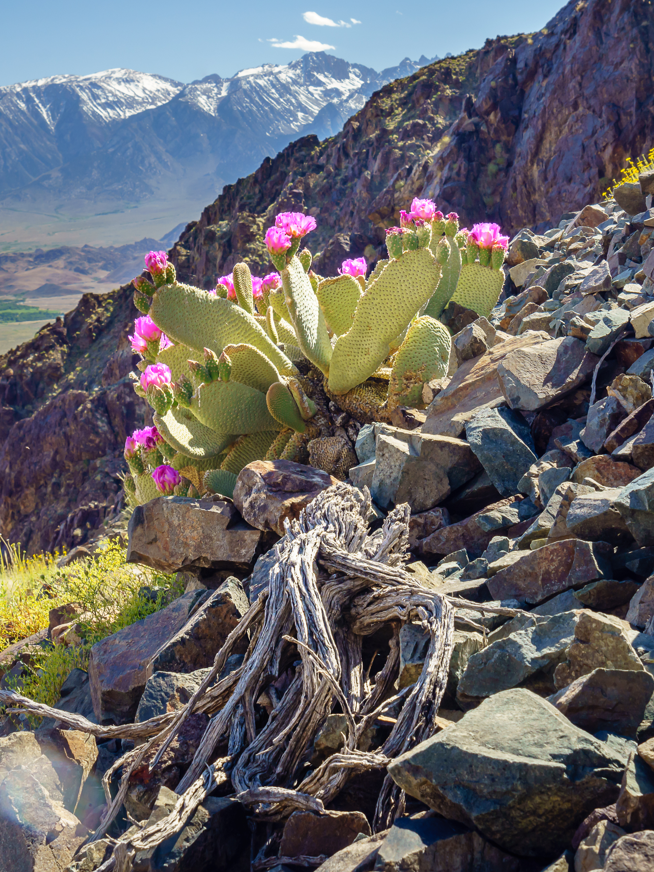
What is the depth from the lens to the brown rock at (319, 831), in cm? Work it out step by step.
Edges: (283, 834), (371, 833)
True size parallel to the image plane ≈ 20.7 cm
Apparent size = √((371 − 283)² + (834 − 833)²) = 88 px
Focal length ≈ 800 px
Distance from the camera = focal length × true size / apparent size = 800 × 20.7 / 88 = 188.2 cm
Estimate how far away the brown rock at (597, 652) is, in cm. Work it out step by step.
Edges: (555, 669), (643, 669)
True size parallel to the image plane ≈ 21.2 cm
Apparent size = 643 − 555 = 88 px
Distance from the camera = focal length × true size / apparent size = 800 × 21.2 / 88 = 192.7 cm
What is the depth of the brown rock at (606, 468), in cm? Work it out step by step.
Edges: (577, 466), (640, 475)
True size parallel to the image plane ≈ 23.1 cm
Apparent size = √((640 − 577)² + (475 − 466)²) = 64 px
Distance from the camera = focal length × true size / apparent size = 800 × 23.1 / 64 = 288.8 cm
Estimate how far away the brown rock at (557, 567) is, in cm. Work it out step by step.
Edges: (489, 592), (612, 548)
True size parallel to the image plane ≈ 40.6 cm
Apparent size = √((612 − 489)² + (592 − 548)²) = 131 px
Distance from the camera = focal length × true size / apparent size = 800 × 40.6 / 131 = 247.9 cm
